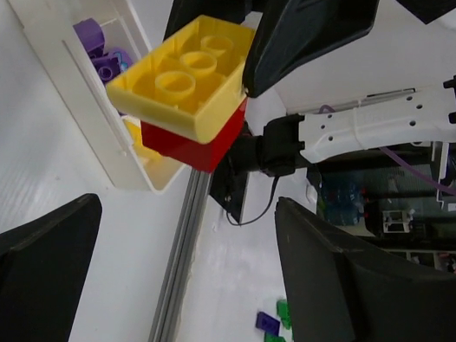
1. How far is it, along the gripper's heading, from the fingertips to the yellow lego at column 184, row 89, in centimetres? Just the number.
0.9
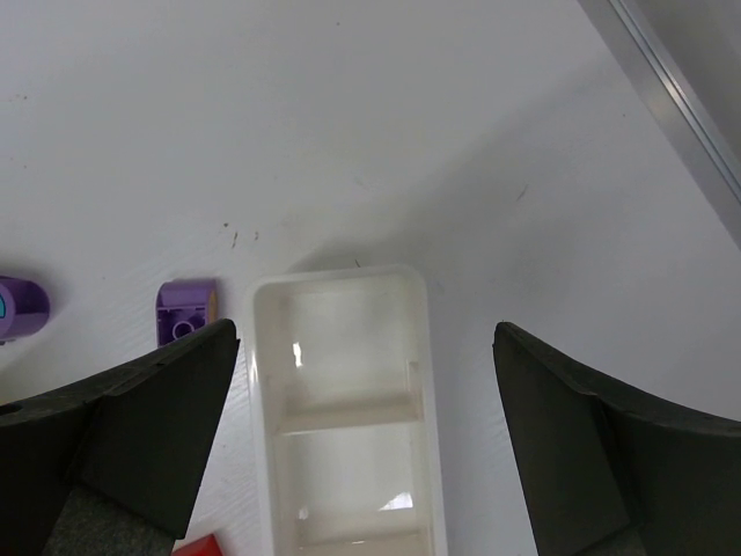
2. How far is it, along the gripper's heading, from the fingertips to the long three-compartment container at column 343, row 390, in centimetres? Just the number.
5.3
